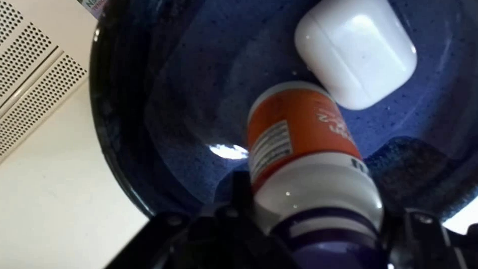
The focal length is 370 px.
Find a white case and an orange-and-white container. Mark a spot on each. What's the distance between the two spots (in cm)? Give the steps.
White case: at (357, 46), depth ≈ 17.3 cm
Orange-and-white container: at (318, 180), depth ≈ 13.9 cm
Difference in the image plane ≈ 6.6 cm
Depth difference = 17.3 - 13.9 = 3.4 cm
Straight-line distance = √(difference in the image plane² + depth difference²) = √(6.6² + 3.4²) = 7.4 cm
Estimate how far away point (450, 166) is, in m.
0.194
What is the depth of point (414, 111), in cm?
20.3
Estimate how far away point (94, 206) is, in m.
0.266
